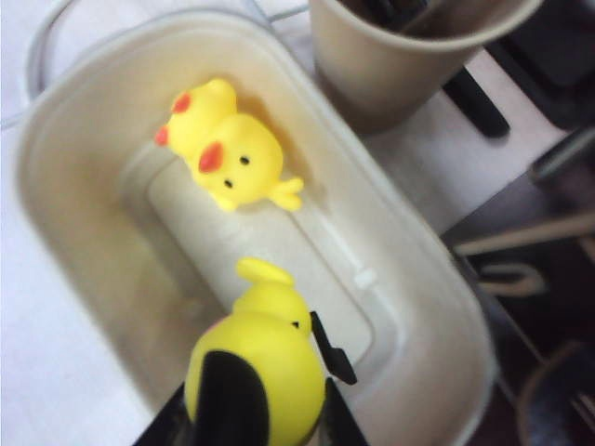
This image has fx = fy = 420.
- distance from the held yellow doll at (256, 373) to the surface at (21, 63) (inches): 8.2
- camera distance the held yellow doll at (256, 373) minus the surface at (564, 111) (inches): -4.9
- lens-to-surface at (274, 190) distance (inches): 6.7
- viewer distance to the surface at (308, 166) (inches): 7.1
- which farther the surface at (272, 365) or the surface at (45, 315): surface at (45, 315)
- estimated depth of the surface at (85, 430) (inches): 7.1
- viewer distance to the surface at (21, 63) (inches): 8.1
